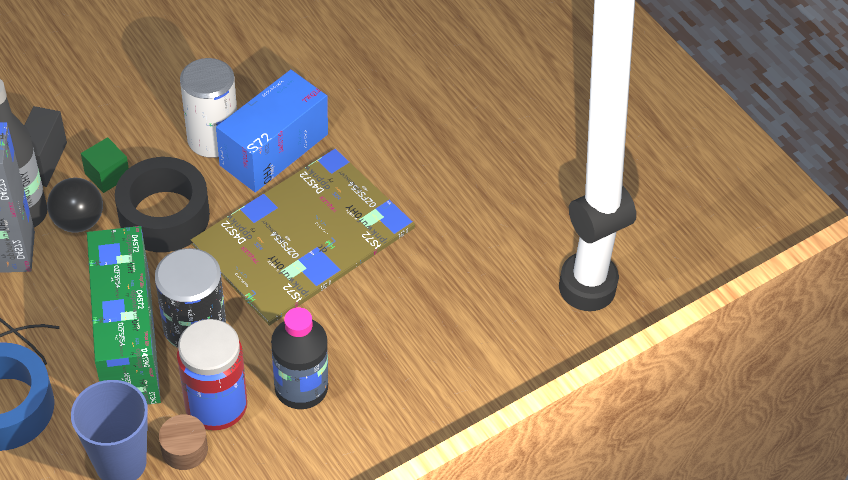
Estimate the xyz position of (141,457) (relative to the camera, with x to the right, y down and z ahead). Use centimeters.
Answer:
(-30.7, 23.7, 181.8)

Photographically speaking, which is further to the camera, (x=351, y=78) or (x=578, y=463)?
(x=351, y=78)

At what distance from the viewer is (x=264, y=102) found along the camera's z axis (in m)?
2.08

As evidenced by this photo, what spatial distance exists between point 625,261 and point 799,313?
0.30 metres

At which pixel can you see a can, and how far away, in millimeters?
[188,291], 1868 millimeters

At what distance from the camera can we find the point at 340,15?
2.28 meters

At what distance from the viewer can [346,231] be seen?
205.1 cm

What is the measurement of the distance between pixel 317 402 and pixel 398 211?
0.946 feet

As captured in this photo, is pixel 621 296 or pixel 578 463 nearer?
pixel 578 463

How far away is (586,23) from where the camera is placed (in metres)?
2.29

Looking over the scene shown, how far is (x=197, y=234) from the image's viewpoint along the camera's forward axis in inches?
80.34

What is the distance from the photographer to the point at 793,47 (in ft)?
10.51

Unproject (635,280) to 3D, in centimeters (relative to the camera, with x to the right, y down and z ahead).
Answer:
(25.8, 4.9, 203.4)

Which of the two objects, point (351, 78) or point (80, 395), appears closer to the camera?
point (80, 395)

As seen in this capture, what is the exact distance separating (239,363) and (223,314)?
14.0cm

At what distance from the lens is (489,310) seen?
2.00 metres

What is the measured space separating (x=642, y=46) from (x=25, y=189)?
84.4 centimetres

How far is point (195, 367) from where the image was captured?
178.6 cm

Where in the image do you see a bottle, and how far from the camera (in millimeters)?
(300, 360), 1830 millimeters
